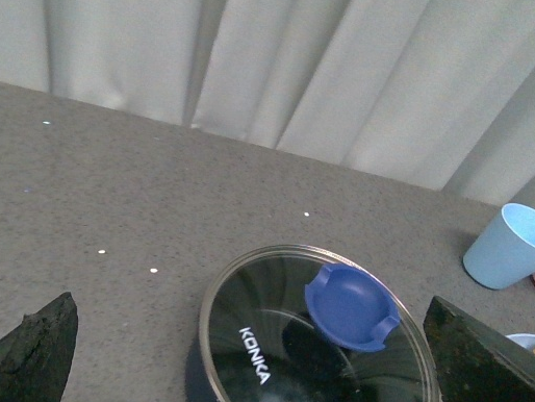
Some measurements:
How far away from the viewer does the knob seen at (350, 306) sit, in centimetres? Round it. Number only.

26

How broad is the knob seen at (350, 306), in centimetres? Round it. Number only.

6

